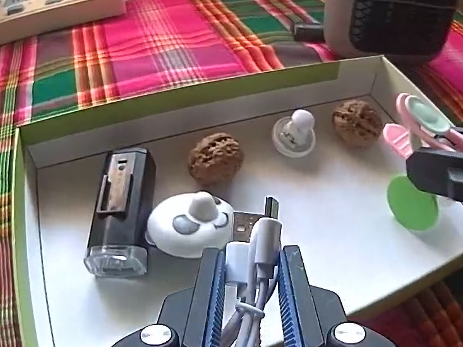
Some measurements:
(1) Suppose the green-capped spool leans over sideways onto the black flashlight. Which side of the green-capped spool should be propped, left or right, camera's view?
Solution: left
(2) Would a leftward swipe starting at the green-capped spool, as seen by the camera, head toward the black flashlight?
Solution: yes
